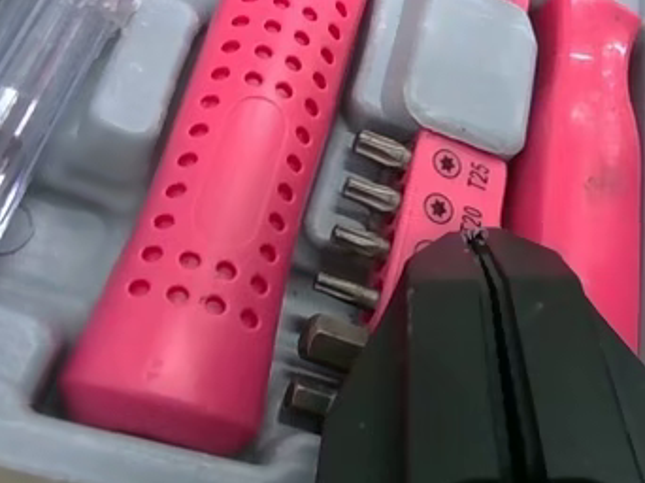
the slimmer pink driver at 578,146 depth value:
0.11 meters
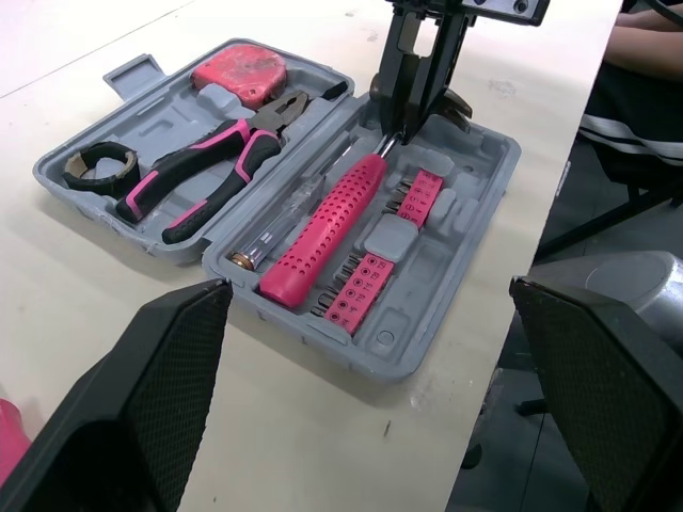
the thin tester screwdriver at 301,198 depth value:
0.25 meters
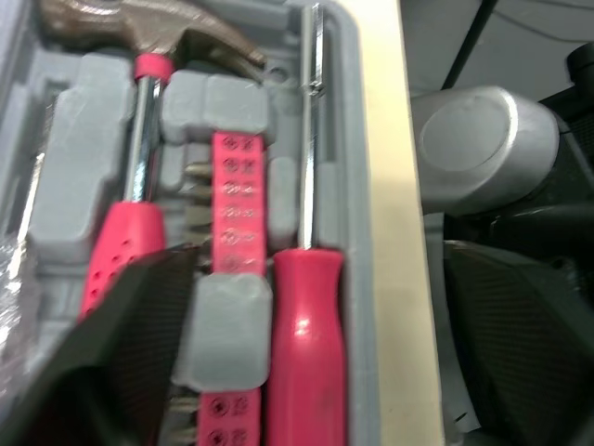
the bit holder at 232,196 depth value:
0.11 meters
